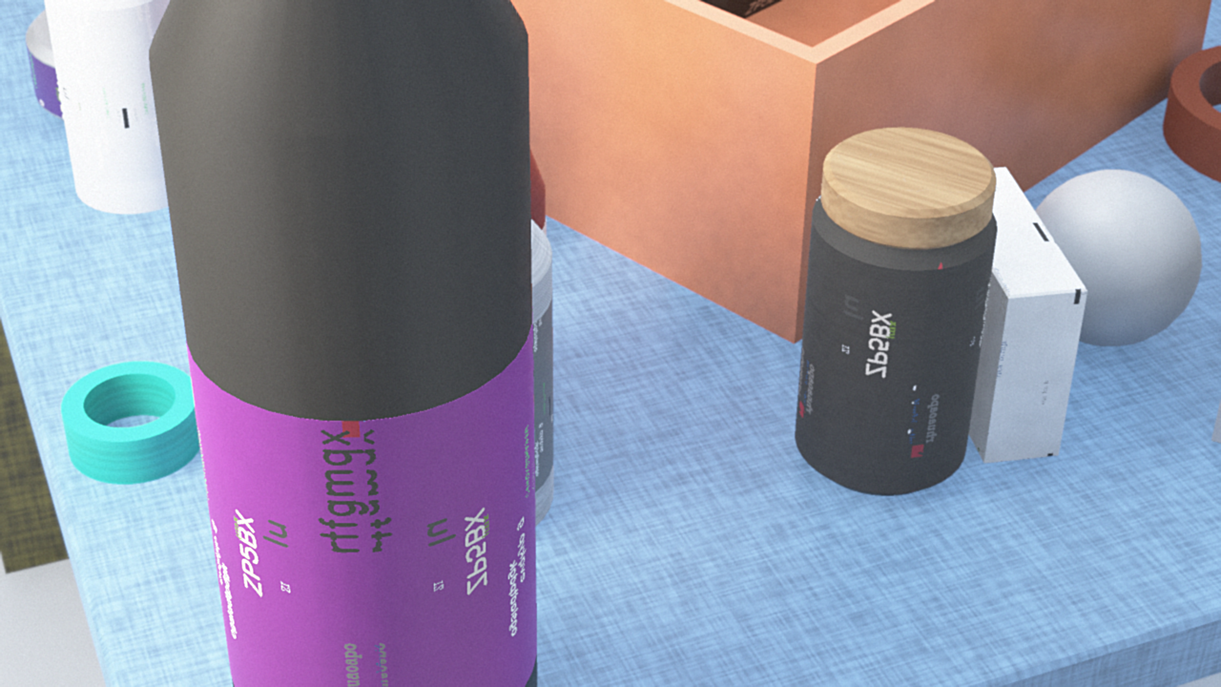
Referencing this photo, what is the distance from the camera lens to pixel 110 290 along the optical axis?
0.805m

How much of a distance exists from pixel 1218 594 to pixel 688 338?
8.72 inches

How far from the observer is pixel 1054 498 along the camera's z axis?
70.6cm

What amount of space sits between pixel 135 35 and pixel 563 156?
0.176m

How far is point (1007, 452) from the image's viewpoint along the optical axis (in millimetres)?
719

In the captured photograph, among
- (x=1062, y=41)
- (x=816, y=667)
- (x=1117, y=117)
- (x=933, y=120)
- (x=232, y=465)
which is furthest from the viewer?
(x=1117, y=117)

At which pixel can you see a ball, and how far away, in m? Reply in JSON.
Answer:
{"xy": [1125, 253], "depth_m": 0.737}

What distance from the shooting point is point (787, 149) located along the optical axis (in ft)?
2.421

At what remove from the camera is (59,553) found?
62.45 inches

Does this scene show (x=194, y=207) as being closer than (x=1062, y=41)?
Yes

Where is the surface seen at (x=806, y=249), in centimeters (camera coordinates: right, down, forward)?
(7.3, -3.5, 75.7)

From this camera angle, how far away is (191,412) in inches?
27.96

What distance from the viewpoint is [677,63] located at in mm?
759

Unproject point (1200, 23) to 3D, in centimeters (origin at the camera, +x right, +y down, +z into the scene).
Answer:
(27.1, -14.7, 93.7)

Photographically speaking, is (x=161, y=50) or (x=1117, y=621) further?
(x=1117, y=621)

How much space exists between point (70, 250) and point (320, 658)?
35.1cm

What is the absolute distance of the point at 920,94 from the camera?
773 mm

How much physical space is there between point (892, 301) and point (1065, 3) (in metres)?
0.237
